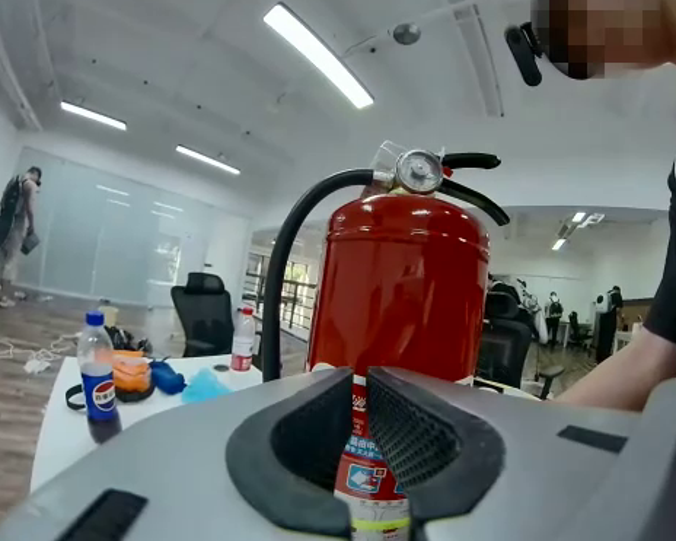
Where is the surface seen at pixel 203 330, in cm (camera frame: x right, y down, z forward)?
(-101.8, 45.3, 152.5)

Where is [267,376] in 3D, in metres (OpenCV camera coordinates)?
(-0.053, 0.079, 0.153)

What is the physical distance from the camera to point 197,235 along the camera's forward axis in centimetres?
461.4

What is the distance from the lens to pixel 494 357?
1042 millimetres

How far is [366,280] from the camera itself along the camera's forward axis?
0.121 metres

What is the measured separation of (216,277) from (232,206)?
413.7 centimetres

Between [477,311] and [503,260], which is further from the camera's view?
[503,260]

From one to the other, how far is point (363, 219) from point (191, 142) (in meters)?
5.798

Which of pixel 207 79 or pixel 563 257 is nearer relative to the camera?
pixel 207 79

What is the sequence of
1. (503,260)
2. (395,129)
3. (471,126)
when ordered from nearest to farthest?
(471,126)
(395,129)
(503,260)

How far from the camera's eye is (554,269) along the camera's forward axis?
3.492 m

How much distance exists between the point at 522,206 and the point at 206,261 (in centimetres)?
591.2

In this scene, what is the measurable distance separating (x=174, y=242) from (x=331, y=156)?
3.770m

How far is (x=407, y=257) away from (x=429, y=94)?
11.136 ft

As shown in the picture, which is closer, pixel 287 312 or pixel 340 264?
pixel 340 264

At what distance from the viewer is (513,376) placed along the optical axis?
920mm

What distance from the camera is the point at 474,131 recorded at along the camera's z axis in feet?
7.520

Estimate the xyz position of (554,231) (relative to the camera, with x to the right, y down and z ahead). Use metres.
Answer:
(4.651, -0.819, 3.443)

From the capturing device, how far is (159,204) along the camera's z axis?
3918 mm

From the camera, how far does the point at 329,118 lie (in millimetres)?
3264

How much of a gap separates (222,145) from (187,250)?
8.012ft

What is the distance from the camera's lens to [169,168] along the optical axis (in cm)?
395.3

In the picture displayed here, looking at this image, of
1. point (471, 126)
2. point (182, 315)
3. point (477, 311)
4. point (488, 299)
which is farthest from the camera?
point (471, 126)
